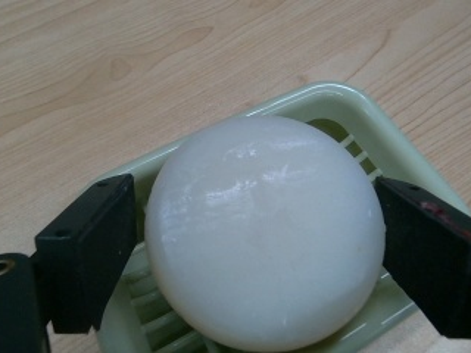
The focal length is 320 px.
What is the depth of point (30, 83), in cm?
16.6
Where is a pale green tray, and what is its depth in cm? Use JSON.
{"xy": [152, 334], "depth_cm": 10.0}
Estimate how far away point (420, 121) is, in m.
0.158
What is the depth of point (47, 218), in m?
0.136
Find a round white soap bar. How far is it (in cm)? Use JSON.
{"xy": [265, 228], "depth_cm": 7.2}
